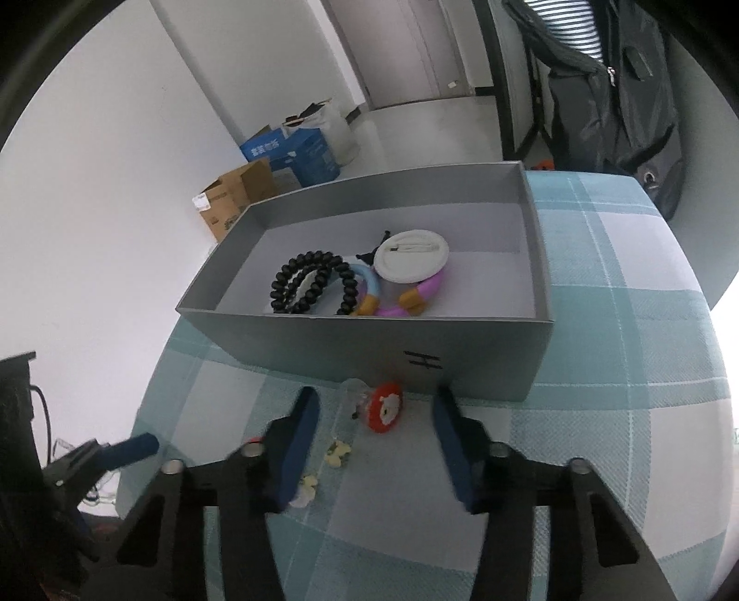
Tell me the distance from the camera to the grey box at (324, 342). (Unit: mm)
about 106 mm
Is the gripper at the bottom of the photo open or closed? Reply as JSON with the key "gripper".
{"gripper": "open"}
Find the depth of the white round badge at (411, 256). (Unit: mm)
about 152 mm
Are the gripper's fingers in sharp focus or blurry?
Somewhat blurry
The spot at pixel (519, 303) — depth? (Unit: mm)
about 134 mm
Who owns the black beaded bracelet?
Can't tell from the photo
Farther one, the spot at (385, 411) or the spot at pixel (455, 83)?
the spot at pixel (455, 83)
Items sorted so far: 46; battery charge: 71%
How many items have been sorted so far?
46 items
